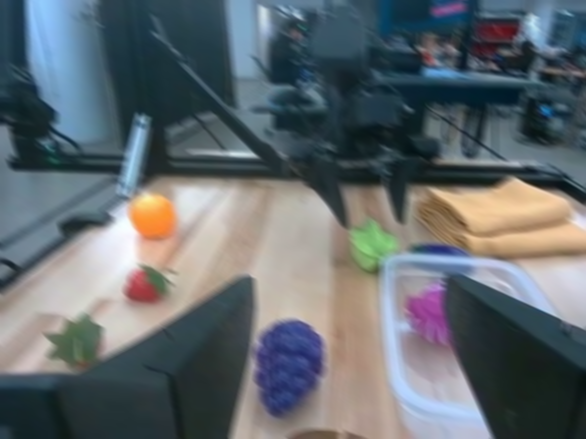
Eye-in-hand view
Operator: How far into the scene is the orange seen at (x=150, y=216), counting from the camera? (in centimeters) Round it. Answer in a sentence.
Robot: The orange seen at (x=150, y=216) is at a depth of 48 centimeters.
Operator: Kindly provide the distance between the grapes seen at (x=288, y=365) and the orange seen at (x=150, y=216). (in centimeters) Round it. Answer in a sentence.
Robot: A string stretched from the grapes seen at (x=288, y=365) to the orange seen at (x=150, y=216) would measure 31 centimeters.
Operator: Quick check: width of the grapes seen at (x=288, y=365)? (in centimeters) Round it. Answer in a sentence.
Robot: To grasp the grapes seen at (x=288, y=365), the gripper must open about 5 centimeters.
